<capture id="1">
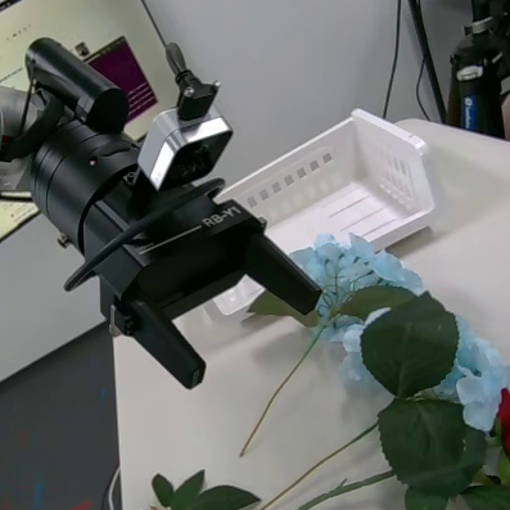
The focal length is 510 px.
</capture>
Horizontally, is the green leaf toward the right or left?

right

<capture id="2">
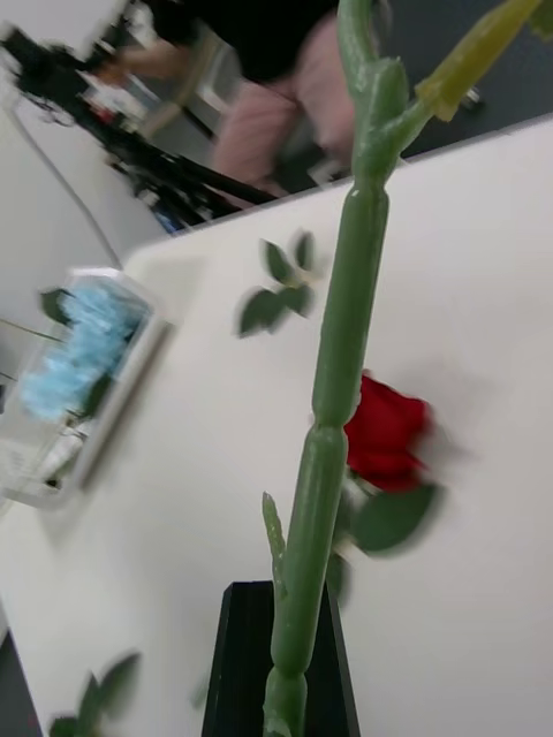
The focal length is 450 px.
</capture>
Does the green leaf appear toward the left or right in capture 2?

right

